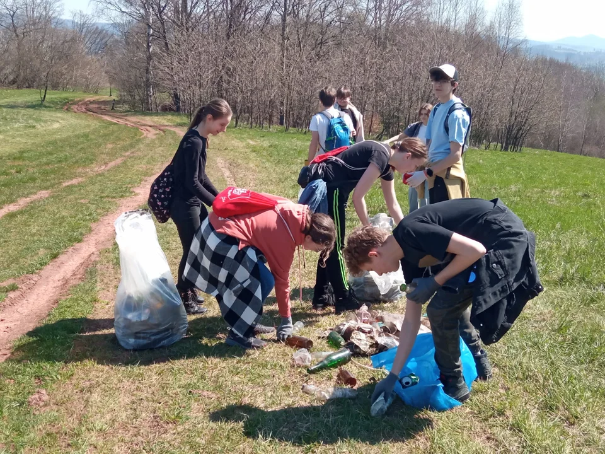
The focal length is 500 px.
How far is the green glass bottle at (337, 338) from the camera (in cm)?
396.3
